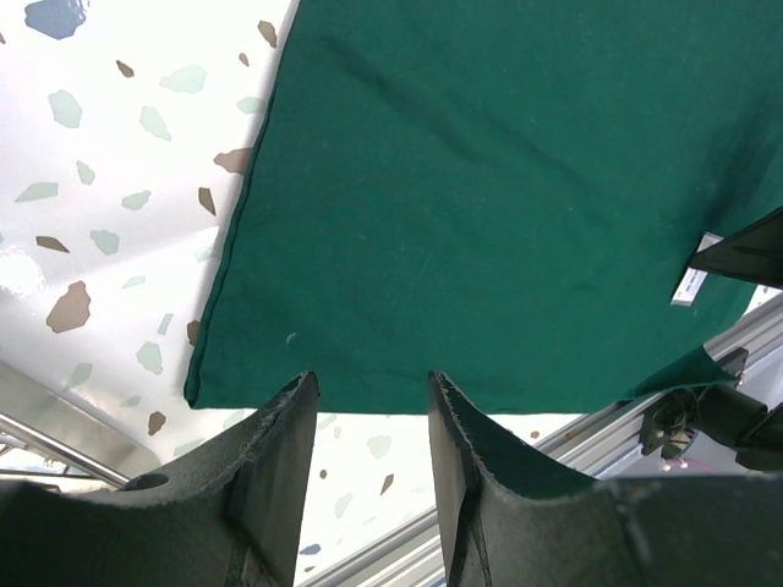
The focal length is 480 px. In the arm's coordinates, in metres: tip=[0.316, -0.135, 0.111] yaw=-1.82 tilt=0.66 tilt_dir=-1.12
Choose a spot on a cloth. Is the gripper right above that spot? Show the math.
Cloth: at (485, 188)
Going straight down, the gripper lands at: (275, 274)
Error right in the image ≈ 0.124 m
Error up in the image ≈ 0.027 m
Image right, in the arm's axes = (cos(yaw), sin(yaw)) = (cos(-1.82), sin(-1.82)) = (-0.247, -0.969)
Image up, in the arm's axes = (-sin(yaw), cos(yaw)) = (0.969, -0.247)
Move = error right × image right + error up × image up = 0.124 × (-0.247, -0.969) + 0.027 × (0.969, -0.247) = (-0.004, -0.127) m
Goal = tip + move = (0.316, -0.135) + (-0.004, -0.127) = (0.312, -0.262) m
Distance to move = √((-0.004)² + (-0.127)²) = 0.127 m
Lined up (within 0.02 m)? 0.127 ≥ 0.02, so no
